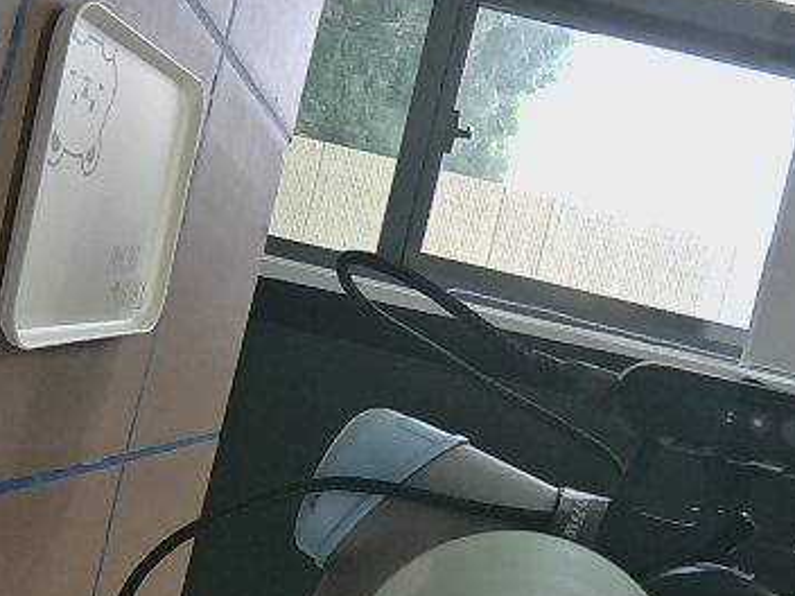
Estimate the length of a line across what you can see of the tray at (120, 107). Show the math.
Real size: about 22.2 cm
Edge pixels: (74, 342), (136, 32)
Apparent size = sqrt((136 - 74)^2 + (342 - 32)^2) = 316 px
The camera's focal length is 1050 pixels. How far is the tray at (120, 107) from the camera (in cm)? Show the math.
Depth = focal length * real size / apparent size = 1050 * 22.2 / 316 = 73.8 cm
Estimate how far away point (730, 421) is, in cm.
32.6
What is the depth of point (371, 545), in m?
0.434
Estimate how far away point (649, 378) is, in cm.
33.0
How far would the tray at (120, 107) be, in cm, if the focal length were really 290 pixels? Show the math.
Depth = focal length * real size / apparent size = 290 * 22.2 / 316 = 20.4 cm
